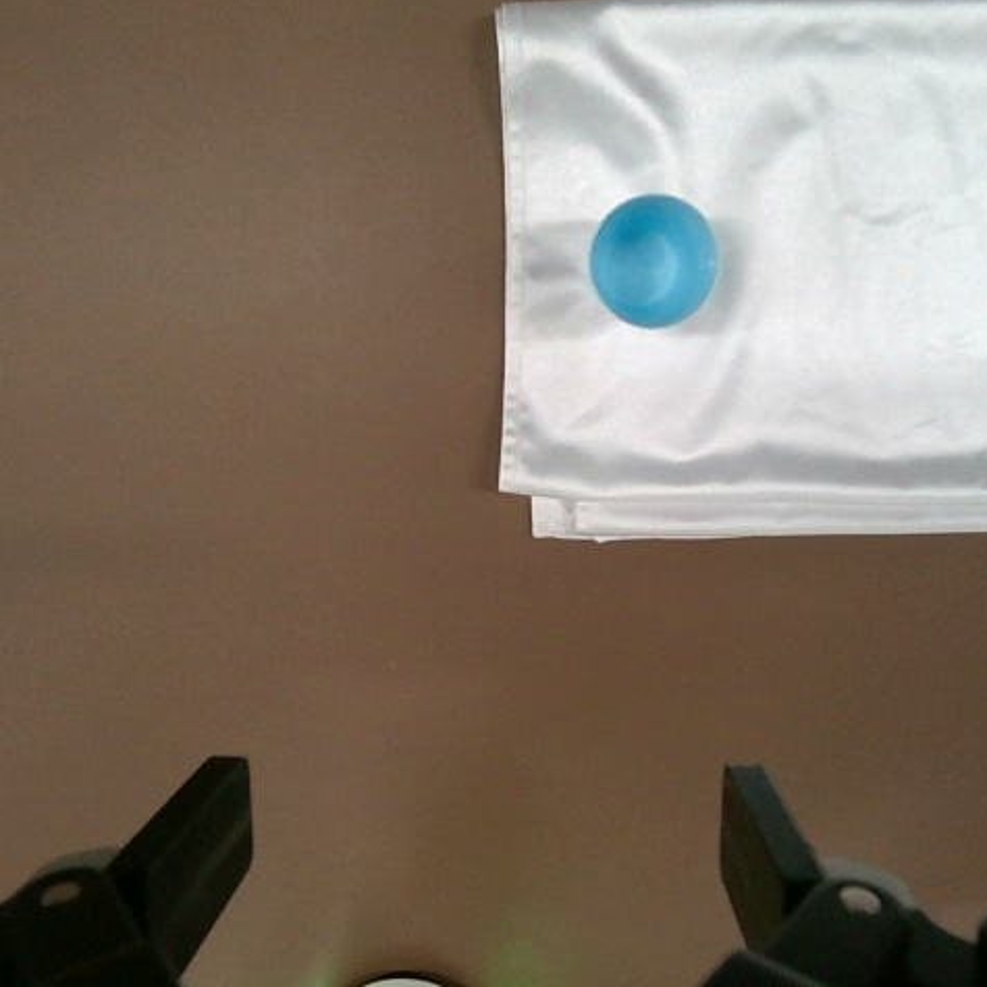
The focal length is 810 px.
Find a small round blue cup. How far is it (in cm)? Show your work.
Pixel: (653, 248)
Edge pixels: (654, 196), (654, 327)
Size in the image = 327 - 196 = 131 px
Physical size ≈ 7.3 cm
Depth = focal length * physical size / size in the image = 810 * 7.3 / 131 = 45.1 cm
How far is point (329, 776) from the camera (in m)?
0.639
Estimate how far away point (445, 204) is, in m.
0.537
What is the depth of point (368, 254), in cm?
54.5
